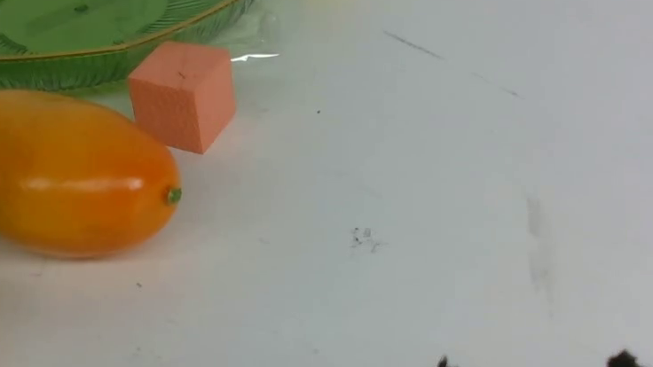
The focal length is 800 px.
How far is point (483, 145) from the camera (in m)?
0.355
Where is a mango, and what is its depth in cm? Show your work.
Pixel: (39, 174)
Endpoints: (11, 241), (69, 97)
Apparent size = sqrt((69 - 11)**2 + (241 - 97)**2) = 155 px
True size ~ 6.1 cm
Distance = focal length * true size / apparent size = 800 * 6.1 / 155 = 31.5 cm
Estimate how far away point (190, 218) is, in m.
0.340
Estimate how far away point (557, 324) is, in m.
0.280
